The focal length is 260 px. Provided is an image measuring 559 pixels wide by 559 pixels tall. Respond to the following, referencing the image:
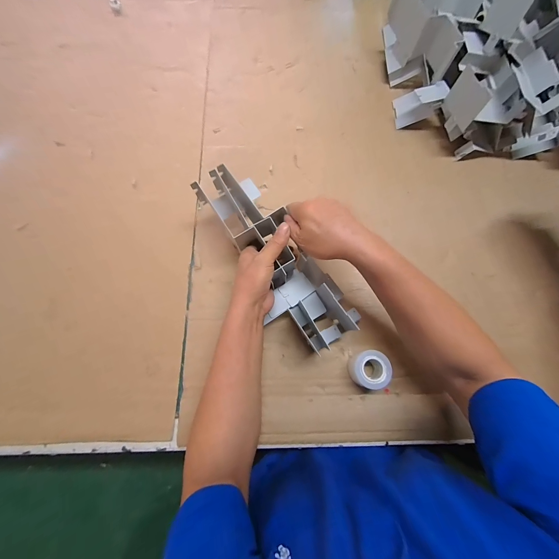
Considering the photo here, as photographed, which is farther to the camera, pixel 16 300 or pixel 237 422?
pixel 16 300

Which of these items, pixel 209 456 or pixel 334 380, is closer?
pixel 209 456

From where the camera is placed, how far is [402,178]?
21.05 inches

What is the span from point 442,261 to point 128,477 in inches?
54.97

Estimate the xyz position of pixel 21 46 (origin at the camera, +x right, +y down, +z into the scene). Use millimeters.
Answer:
(-663, -598, 668)

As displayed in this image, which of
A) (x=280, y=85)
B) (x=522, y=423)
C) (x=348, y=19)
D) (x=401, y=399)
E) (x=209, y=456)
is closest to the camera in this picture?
(x=522, y=423)

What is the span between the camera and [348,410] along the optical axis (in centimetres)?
41.1

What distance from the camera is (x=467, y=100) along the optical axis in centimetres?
47.2

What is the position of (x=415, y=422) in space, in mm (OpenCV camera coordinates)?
(214, 226, 409)

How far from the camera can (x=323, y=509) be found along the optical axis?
27.6 cm

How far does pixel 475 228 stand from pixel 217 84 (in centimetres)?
64.0

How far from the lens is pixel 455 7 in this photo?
1.793ft

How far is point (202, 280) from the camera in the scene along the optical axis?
0.47 m

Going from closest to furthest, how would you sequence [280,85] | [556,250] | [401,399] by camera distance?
[401,399] → [556,250] → [280,85]

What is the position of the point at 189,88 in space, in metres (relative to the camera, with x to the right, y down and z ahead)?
(-0.208, -0.443, 0.604)

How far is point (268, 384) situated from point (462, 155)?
60.9 cm

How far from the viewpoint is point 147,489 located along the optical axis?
1076 mm

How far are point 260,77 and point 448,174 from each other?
0.47 metres

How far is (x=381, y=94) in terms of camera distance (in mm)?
609

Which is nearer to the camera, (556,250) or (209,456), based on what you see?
(209,456)

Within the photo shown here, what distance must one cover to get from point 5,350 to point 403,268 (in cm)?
75.5

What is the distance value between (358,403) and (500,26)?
70.8cm

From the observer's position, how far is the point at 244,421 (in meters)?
0.34
